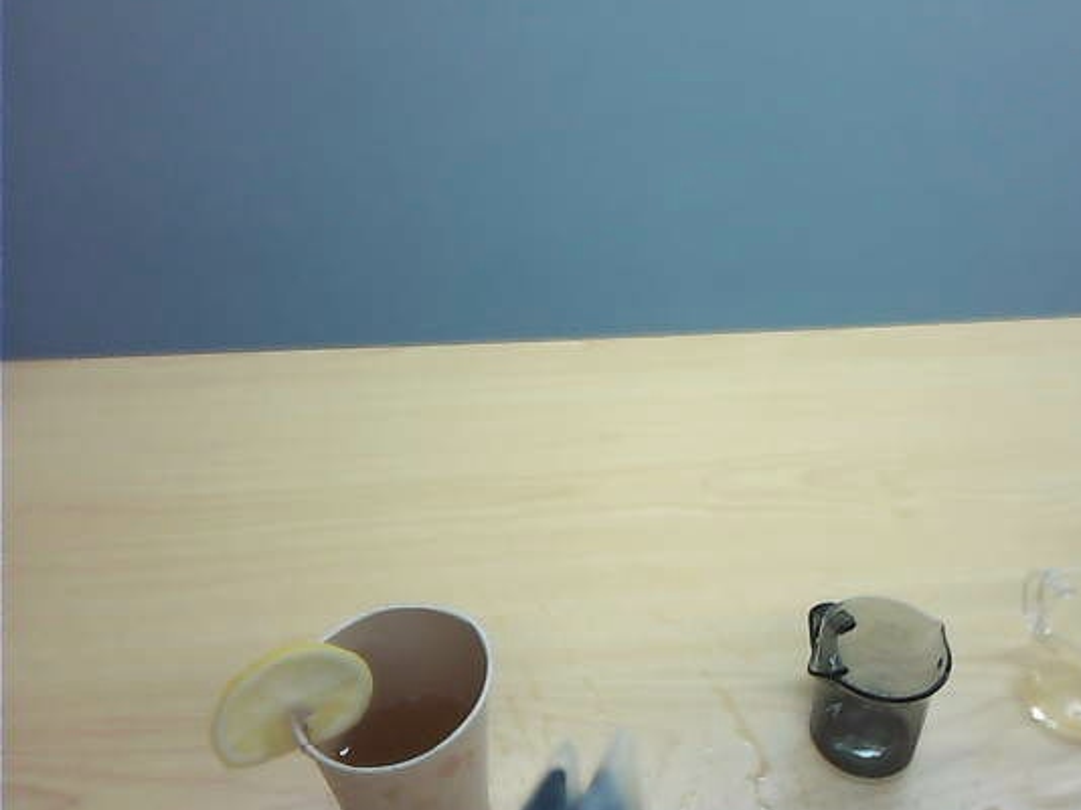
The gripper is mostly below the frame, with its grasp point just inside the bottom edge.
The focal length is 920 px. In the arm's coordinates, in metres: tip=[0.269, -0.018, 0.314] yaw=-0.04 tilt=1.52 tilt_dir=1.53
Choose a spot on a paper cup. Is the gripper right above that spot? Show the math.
Paper cup: at (422, 764)
Spot straight below the gripper: below the image
Error right in the image ≈ -0.082 m
Error up in the image ≈ 0.152 m
Image right, in the arm's axes = (cos(yaw), sin(yaw)) = (cos(-0.04), sin(-0.04)) = (0.999, -0.040)
Image up, in the arm's axes = (-sin(yaw), cos(yaw)) = (0.040, 0.999)
Move = error right × image right + error up × image up = -0.082 × (0.999, -0.040) + 0.152 × (0.040, 0.999) = (-0.076, 0.155) m
Goal = tip + move = (0.269, -0.018) + (-0.076, 0.155) = (0.193, 0.137) m
Length of the move = √((-0.076)² + 0.155²) = 0.173 m
Lined up (within 0.02 m)? 0.173 ≥ 0.02, so no
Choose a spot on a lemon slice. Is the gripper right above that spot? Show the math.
Lemon slice: at (290, 699)
Spot straight below the gripper: below the image
Error right in the image ≈ -0.131 m
Error up in the image ≈ 0.169 m
Image right, in the arm's axes = (cos(yaw), sin(yaw)) = (cos(-0.04), sin(-0.04)) = (0.999, -0.040)
Image up, in the arm's axes = (-sin(yaw), cos(yaw)) = (0.040, 0.999)
Move = error right × image right + error up × image up = -0.131 × (0.999, -0.040) + 0.169 × (0.040, 0.999) = (-0.124, 0.174) m
Goal = tip + move = (0.269, -0.018) + (-0.124, 0.174) = (0.145, 0.156) m
Length of the move = √((-0.124)² + 0.174²) = 0.214 m
Lined up (within 0.02 m)? 0.214 ≥ 0.02, so no
